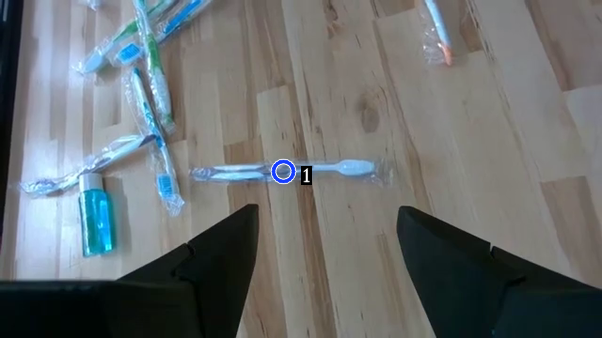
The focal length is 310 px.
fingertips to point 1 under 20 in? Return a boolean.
true
